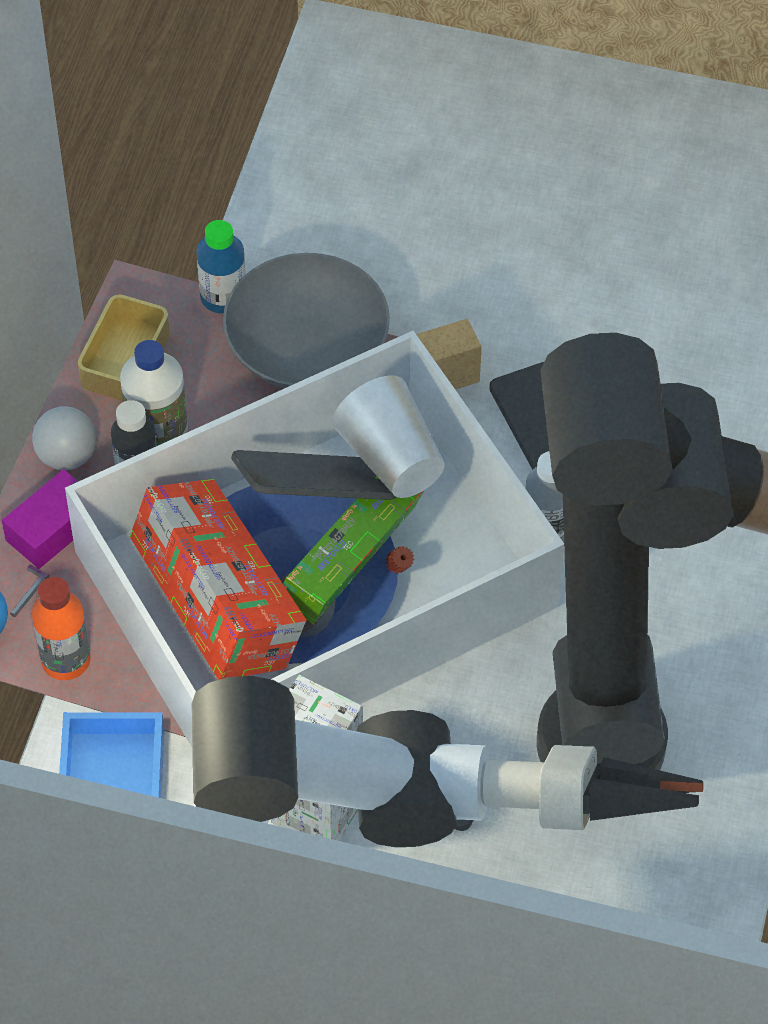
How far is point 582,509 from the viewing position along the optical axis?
2362mm

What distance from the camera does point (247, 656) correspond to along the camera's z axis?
272.6 cm

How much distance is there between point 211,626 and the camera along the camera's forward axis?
2732mm

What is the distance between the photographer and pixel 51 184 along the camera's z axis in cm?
371.7

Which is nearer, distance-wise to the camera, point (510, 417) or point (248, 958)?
point (248, 958)

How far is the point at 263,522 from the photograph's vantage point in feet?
9.544

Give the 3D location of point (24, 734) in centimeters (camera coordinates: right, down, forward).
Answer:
(-49.2, 30.5, 384.4)

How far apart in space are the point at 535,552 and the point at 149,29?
2036 millimetres

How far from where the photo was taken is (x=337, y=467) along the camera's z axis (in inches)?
112.46

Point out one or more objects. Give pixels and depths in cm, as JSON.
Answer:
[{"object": "ball", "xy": [64, 438], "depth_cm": 290.3}, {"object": "tray", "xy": [114, 749], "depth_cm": 277.2}]

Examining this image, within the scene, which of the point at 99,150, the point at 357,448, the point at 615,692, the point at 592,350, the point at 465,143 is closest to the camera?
the point at 592,350

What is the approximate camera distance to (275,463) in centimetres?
282.4

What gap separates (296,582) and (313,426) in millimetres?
242

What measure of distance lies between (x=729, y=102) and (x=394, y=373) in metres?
0.589

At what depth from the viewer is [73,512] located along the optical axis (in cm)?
281.4

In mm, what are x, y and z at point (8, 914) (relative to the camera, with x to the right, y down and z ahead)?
(-323, 346, 2413)

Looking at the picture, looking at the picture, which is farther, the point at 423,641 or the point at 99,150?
the point at 99,150

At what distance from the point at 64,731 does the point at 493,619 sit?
1.446 feet
